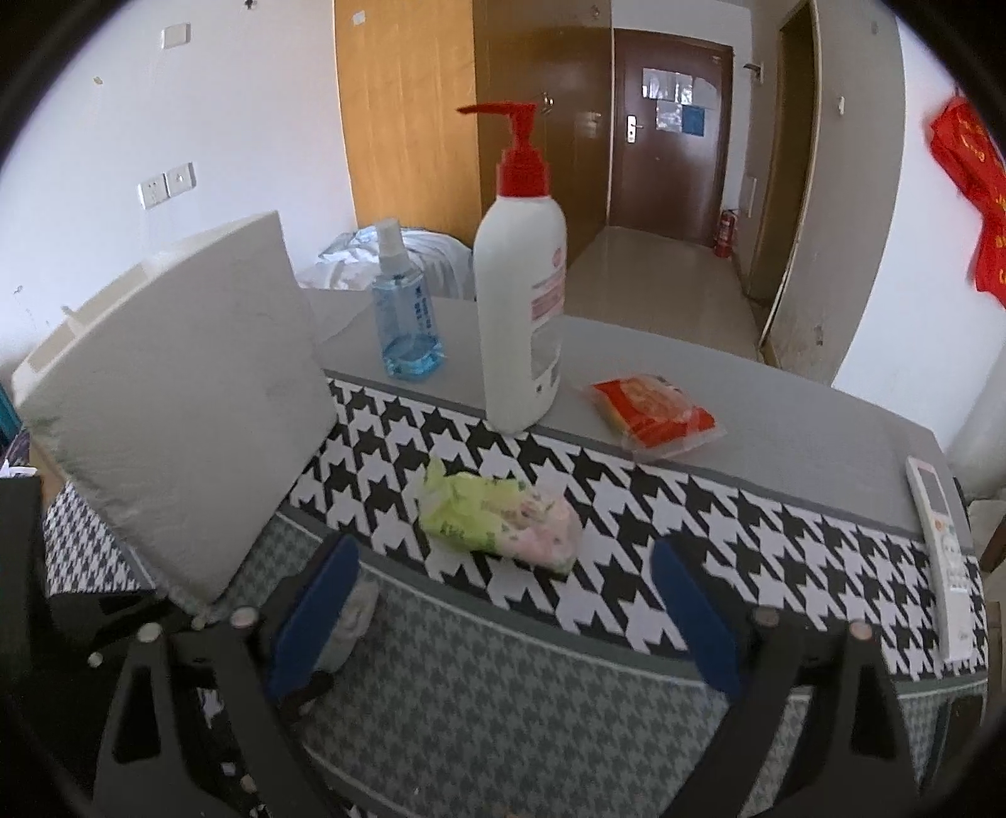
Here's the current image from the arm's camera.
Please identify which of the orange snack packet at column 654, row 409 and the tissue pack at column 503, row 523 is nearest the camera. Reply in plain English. Of the orange snack packet at column 654, row 409 and the tissue pack at column 503, row 523, the shallower in depth is the tissue pack.
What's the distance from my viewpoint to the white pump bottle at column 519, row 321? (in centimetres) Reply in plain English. The depth of the white pump bottle at column 519, row 321 is 19.8 centimetres.
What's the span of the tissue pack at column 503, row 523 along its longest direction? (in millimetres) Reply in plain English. At its longest, the tissue pack at column 503, row 523 measures roughly 82 millimetres.
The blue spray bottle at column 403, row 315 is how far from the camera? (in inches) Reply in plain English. The distance between the lens and the blue spray bottle at column 403, row 315 is 10.5 inches.
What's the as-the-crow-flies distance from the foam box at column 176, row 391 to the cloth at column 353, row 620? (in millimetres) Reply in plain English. The foam box at column 176, row 391 and the cloth at column 353, row 620 sit about 136 millimetres from each other.
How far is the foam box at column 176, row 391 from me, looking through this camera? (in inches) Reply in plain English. The distance from the camera to the foam box at column 176, row 391 is 5.1 inches.
